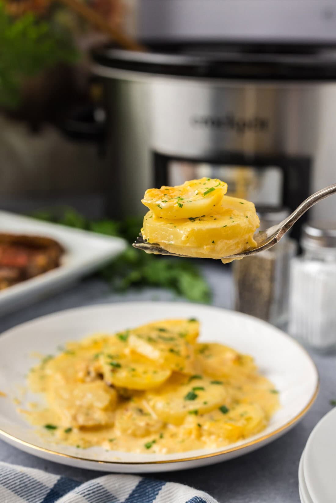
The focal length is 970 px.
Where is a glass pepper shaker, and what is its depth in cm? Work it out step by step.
Position in the image: (266, 275)
Opposite edges: (260, 317), (275, 208)
Size in pixels = sqrt((275 - 260)^2 + (317 - 208)^2) = 110 px
Real size ≈ 8.4 cm
Depth = focal length * real size / size in pixels = 970 * 8.4 / 110 = 74.1 cm
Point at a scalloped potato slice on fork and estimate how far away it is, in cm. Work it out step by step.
Position in the image: (186, 198)
Opposite edges: (144, 205), (226, 190)
Size in pixels = sqrt((226 - 144)^2 + (205 - 190)^2) = 83 px
Real size ≈ 4.5 cm
Depth = focal length * real size / size in pixels = 970 * 4.5 / 83 = 52.6 cm
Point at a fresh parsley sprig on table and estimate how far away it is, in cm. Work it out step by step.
Position in the image: (137, 259)
Opposite edges: (34, 212), (210, 298)
Size in pixels = sqrt((210 - 34)^2 + (298 - 212)^2) = 196 px
Real size ≈ 17.0 cm
Depth = focal length * real size / size in pixels = 970 * 17.0 / 196 = 84.1 cm
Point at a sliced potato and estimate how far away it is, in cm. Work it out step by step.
Position in the image: (206, 231)
Opposite edges: (144, 238), (258, 224)
Size in pixels = sqrt((258 - 144)^2 + (238 - 224)^2) = 115 px
Real size ≈ 6.3 cm
Depth = focal length * real size / size in pixels = 970 * 6.3 / 115 = 53.1 cm
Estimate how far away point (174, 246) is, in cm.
53.2
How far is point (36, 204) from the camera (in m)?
1.073
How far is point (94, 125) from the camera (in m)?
0.925
